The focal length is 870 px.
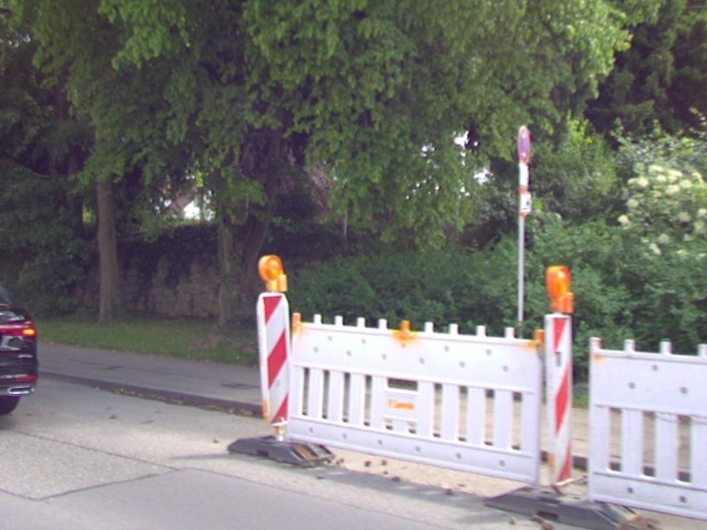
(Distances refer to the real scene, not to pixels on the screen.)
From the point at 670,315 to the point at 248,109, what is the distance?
6683 mm

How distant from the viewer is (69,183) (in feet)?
59.0

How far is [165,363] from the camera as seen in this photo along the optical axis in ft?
38.9

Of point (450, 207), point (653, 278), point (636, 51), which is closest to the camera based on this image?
point (653, 278)

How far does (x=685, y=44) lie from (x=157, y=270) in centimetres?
1636

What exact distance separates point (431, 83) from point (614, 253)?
10.7ft

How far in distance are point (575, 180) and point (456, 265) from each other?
3.99 m

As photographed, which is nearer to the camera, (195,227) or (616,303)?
(616,303)

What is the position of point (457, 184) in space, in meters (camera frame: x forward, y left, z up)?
(12.06, -1.41, 1.09)

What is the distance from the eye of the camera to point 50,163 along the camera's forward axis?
62.5ft

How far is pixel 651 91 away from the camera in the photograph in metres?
24.6

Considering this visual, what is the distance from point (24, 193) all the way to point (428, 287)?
976cm

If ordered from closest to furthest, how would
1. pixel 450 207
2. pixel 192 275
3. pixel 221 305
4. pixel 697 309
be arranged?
pixel 697 309 → pixel 450 207 → pixel 221 305 → pixel 192 275

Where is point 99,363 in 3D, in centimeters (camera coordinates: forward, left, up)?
(1179, 347, -131)

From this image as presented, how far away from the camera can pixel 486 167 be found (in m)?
13.7

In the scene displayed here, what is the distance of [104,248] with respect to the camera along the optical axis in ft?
57.0

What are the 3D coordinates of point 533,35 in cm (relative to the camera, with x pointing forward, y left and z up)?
(1158, -240, 298)

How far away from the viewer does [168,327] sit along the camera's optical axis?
16.9 m

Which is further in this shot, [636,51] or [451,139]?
[636,51]

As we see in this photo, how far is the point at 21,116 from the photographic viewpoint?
689 inches

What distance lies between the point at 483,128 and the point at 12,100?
1055cm

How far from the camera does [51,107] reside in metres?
18.8

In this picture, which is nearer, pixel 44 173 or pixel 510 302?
pixel 510 302
